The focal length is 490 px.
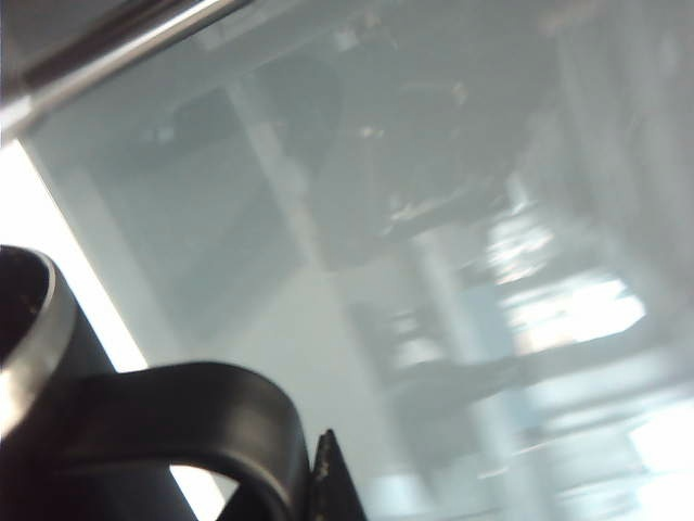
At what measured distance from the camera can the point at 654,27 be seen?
0.902 ft

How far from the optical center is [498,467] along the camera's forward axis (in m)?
0.362

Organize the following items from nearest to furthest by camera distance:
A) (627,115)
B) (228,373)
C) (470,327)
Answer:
(228,373) → (627,115) → (470,327)

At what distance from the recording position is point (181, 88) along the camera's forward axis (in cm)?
30.7

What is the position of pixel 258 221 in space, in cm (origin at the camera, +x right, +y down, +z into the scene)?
(-6.3, -2.5, 32.8)

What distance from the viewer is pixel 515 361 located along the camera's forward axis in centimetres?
33.8

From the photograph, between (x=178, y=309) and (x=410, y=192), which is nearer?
(x=410, y=192)

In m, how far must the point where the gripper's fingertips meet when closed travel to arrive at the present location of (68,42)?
0.235

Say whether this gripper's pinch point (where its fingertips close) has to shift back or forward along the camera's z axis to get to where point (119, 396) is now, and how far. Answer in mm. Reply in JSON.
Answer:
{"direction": "back", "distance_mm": 22}

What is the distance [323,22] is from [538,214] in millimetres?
173

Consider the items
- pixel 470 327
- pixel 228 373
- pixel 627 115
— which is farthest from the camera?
pixel 470 327

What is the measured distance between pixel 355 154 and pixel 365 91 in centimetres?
3.7

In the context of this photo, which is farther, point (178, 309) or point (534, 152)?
point (178, 309)

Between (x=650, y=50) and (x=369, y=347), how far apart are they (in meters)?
0.247

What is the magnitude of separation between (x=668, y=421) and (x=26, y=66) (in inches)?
17.37

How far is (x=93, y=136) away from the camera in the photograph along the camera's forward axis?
1.061ft

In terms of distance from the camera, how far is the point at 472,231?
1.034 ft

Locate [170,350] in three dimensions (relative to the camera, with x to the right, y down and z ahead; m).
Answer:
(-0.134, 0.067, 0.365)

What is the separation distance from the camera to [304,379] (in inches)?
14.12

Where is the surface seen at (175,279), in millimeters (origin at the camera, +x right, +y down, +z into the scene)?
(-125, 14, 348)

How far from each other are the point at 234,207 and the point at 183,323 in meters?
0.097

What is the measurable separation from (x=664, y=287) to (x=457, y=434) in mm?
169

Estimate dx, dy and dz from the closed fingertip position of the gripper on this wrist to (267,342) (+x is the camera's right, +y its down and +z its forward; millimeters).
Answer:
(-53, 23, 258)

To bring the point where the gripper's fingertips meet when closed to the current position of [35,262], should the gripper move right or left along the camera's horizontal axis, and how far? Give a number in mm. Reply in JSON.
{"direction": "left", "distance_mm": 49}

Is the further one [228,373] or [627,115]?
[627,115]

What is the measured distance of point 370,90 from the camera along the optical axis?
0.295 meters

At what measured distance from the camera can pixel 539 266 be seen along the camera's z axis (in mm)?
319
